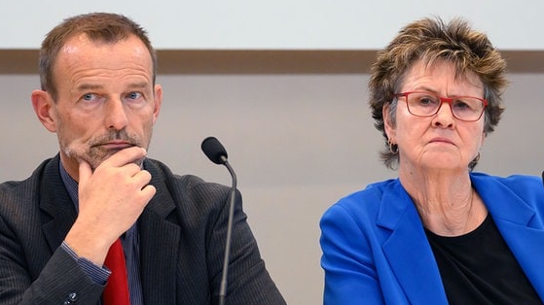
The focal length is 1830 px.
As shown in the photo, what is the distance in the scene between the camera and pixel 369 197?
16.2 feet

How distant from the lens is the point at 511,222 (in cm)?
490

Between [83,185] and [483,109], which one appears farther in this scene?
[483,109]

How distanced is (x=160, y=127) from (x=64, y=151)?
3.01 metres

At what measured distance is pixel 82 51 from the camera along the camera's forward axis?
4247mm

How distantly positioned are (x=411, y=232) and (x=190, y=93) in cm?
272

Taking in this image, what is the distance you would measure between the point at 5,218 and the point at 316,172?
334cm

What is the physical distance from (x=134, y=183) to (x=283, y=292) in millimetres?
3496

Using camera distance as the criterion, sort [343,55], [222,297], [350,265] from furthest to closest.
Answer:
[343,55] → [350,265] → [222,297]

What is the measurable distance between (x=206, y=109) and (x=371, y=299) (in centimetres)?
297

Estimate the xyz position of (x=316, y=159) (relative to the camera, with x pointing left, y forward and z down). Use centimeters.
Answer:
(-18, 751, 3)

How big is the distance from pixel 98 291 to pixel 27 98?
3.51 metres

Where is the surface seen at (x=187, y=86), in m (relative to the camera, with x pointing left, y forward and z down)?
(0.34, 7.30, -0.26)

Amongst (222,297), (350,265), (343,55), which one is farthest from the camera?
(343,55)

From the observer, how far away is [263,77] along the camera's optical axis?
24.2 ft

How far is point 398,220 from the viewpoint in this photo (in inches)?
187

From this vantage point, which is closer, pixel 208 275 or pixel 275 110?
pixel 208 275

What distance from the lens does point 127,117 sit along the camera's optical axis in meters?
4.22

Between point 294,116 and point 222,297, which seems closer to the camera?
point 222,297

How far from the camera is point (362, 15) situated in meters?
6.76

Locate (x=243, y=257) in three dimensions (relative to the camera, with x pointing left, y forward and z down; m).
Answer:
(0.07, 4.45, 0.26)

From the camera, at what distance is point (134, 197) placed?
13.3 feet

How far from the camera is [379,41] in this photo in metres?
6.78
